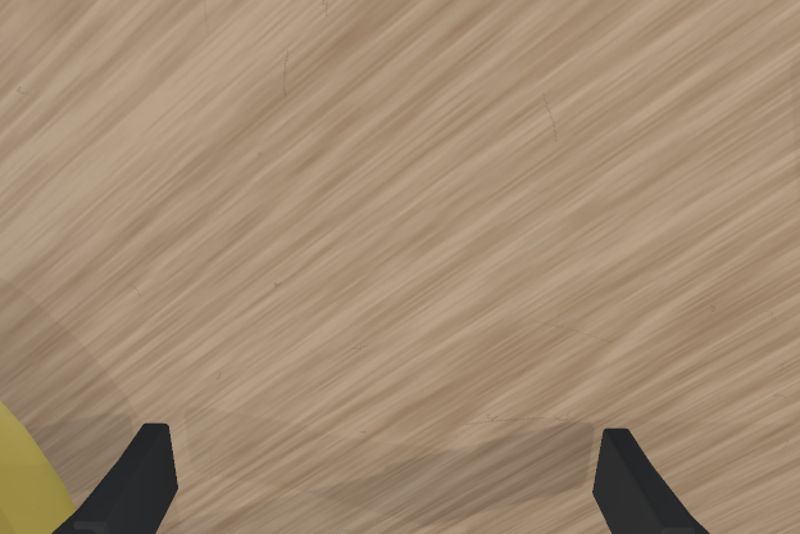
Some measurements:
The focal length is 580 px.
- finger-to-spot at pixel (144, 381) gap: 5.7 cm
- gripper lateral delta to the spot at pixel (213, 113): left: 3.2 cm
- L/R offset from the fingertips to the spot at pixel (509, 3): right: 2.2 cm
